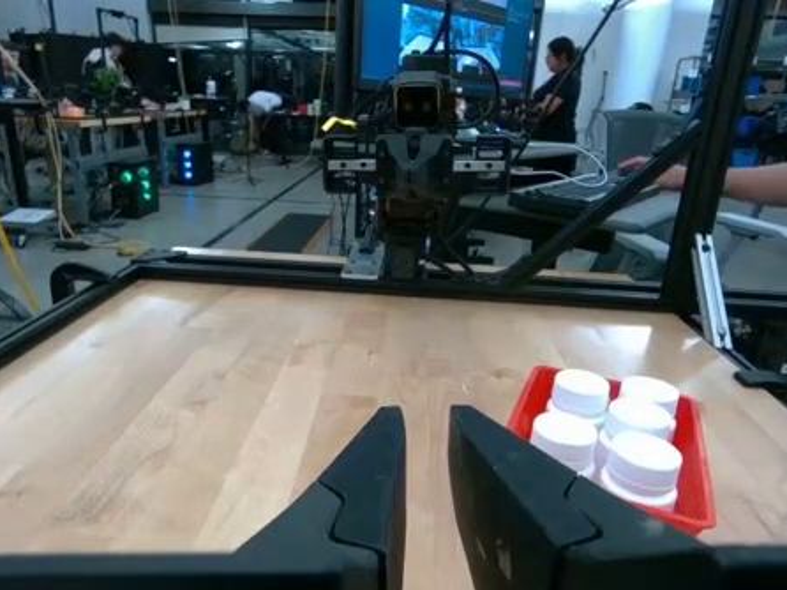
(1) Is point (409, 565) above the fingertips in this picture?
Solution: Nope.
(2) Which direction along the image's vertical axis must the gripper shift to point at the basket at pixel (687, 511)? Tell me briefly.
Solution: Direction: down.
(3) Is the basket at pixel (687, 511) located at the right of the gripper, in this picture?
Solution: yep
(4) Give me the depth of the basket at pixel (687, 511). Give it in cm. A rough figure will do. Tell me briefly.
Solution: Close to 29 centimetres.
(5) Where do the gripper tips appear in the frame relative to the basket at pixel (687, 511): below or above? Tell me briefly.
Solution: The gripper tips appear above the basket at pixel (687, 511) in the frame.
